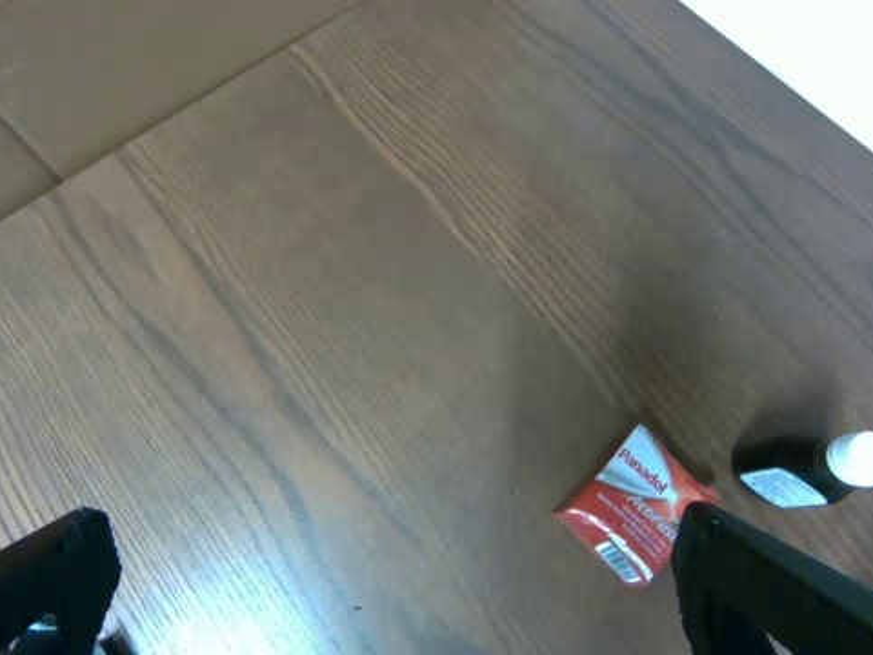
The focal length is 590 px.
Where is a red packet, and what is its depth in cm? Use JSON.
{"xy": [624, 512], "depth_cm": 39.5}
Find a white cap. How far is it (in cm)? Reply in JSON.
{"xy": [862, 453], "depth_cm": 33.4}
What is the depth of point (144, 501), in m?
0.44
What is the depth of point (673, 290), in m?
0.49
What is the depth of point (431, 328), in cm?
48.0
